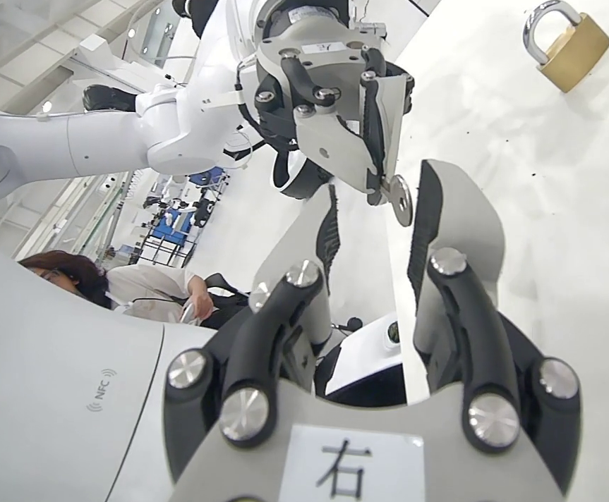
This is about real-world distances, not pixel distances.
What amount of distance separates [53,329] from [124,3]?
603.5cm

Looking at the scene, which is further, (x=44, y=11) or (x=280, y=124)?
(x=44, y=11)

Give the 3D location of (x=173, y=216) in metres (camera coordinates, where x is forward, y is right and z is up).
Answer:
(5.137, -1.886, 0.527)

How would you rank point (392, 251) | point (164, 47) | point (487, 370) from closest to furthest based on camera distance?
point (487, 370) → point (392, 251) → point (164, 47)

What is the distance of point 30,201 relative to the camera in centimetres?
465.1

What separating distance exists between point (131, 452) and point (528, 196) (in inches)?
16.52

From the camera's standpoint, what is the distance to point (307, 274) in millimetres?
91

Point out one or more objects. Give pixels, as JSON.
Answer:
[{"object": "key", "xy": [404, 199]}]

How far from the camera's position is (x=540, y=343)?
181mm

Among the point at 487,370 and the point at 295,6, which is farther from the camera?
the point at 295,6

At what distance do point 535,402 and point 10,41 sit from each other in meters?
5.499

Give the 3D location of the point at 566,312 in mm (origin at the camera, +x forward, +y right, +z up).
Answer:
(171, 142, -36)

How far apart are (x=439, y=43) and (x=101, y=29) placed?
568.8cm

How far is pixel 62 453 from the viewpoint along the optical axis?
348mm

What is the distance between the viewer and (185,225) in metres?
5.212

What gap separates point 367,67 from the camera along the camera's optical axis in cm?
16.2

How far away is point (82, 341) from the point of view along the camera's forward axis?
381 mm

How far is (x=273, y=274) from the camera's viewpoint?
9.7 centimetres
